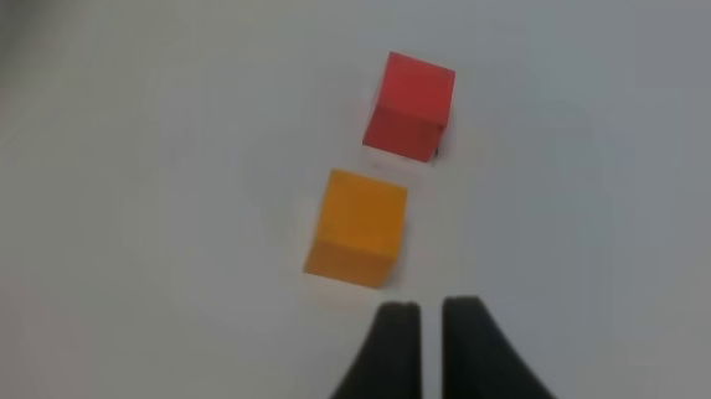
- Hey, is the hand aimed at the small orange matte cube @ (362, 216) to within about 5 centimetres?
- no
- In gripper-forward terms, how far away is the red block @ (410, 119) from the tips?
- 27.8 centimetres
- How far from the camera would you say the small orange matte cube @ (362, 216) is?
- 35.6 centimetres
